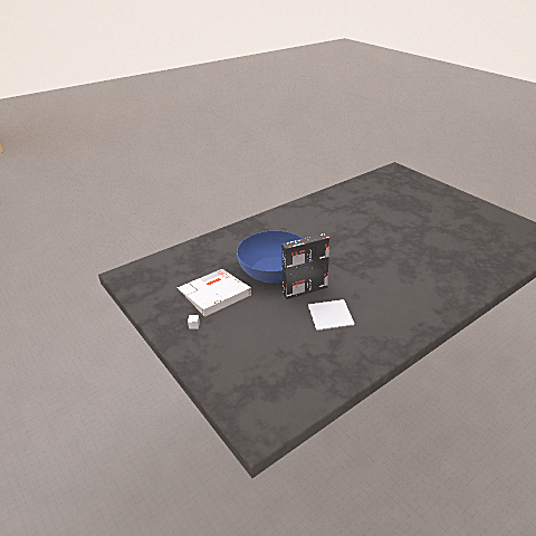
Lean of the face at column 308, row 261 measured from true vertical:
0 deg
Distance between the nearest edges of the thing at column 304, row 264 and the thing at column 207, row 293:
67 mm
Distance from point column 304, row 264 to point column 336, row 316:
124 mm
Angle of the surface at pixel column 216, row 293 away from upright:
81 deg
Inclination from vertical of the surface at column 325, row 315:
90 deg
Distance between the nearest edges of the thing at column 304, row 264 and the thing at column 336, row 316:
35 mm
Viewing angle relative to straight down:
54 deg
